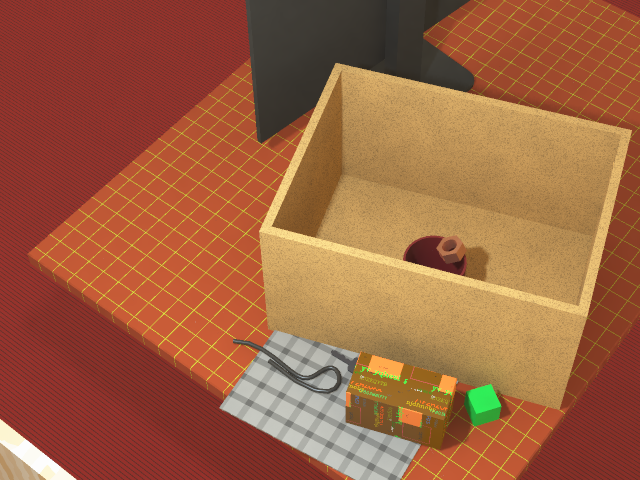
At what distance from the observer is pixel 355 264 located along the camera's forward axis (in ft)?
4.75

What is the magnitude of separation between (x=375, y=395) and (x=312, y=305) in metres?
0.15

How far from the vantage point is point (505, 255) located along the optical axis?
5.583 feet

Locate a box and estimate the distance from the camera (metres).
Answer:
(400,400), 1.476 metres

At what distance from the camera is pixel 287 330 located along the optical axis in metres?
1.62

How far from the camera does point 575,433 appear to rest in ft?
8.48

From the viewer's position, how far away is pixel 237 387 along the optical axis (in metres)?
1.58

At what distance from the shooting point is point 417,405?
1472 mm

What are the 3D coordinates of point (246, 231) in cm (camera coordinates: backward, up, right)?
(-173.8, 1.2, -10.6)

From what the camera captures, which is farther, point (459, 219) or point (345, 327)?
point (459, 219)

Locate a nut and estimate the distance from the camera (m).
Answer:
(449, 245), 1.614 m

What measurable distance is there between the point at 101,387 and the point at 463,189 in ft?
4.04

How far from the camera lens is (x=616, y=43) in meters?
1.95

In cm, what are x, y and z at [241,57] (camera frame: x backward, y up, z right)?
(-327.7, 49.5, -21.3)

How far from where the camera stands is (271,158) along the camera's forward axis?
1819 mm

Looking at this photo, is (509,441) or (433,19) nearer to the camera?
(509,441)

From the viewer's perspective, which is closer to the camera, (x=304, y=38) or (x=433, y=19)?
(x=304, y=38)

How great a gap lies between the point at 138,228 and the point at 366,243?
33.0 centimetres

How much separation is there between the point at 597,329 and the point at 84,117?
187.0 centimetres
